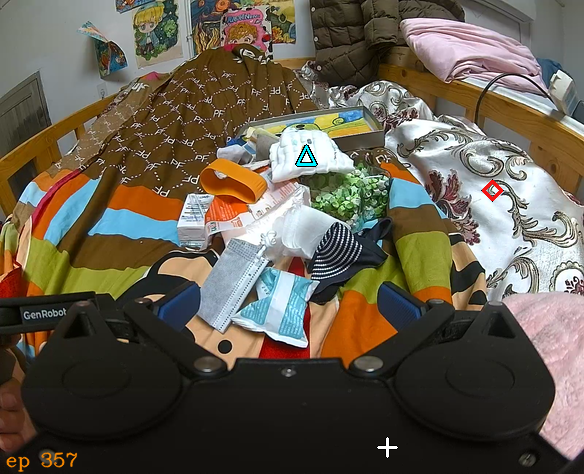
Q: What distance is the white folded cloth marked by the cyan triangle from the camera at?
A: The estimated depth of the white folded cloth marked by the cyan triangle from the camera is 40.2 centimetres.
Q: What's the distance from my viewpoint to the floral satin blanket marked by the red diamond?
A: Relative to the camera, the floral satin blanket marked by the red diamond sits at a depth of 33.3 centimetres.
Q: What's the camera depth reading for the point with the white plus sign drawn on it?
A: From the lens, the point with the white plus sign drawn on it is about 3.6 centimetres away.
